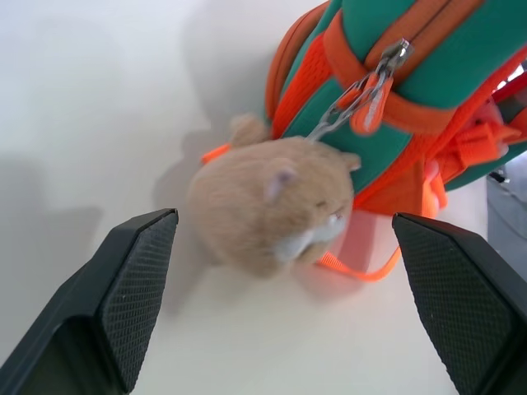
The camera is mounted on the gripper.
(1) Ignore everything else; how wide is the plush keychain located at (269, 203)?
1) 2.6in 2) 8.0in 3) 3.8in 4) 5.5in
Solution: 1) 2.6in
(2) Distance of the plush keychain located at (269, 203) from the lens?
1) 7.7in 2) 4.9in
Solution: 2) 4.9in
